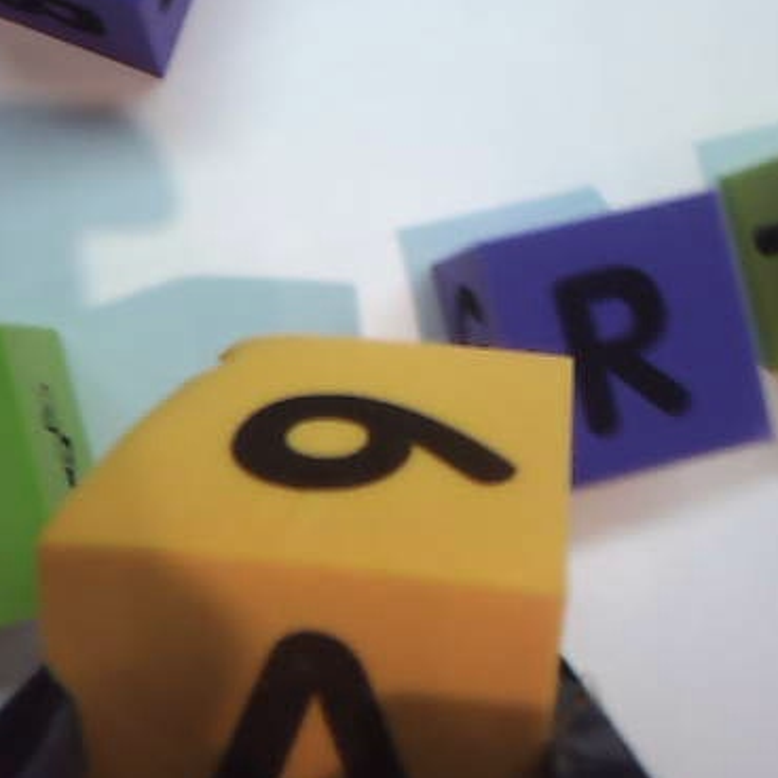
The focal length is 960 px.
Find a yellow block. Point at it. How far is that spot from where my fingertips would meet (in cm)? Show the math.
Where the fingertips would meet: at (311, 685), depth ~ 9.5 cm
Yellow block: at (305, 582), depth ~ 8.5 cm
Forward = object depth - fingertip depth = 8.5 - 9.5 = -1.0 cm
Right of the fingertips ~ 0.0 cm
Down from the fingertips ~ -1.3 cm
Total distance = sqrt(forward**2 + right**2 + down**2) = sqrt((-1.0)**2 + 0.0**2 + (-1.3)**2) = 1.6 cm
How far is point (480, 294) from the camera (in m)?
0.190
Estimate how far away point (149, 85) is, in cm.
22.4
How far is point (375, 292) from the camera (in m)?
0.230
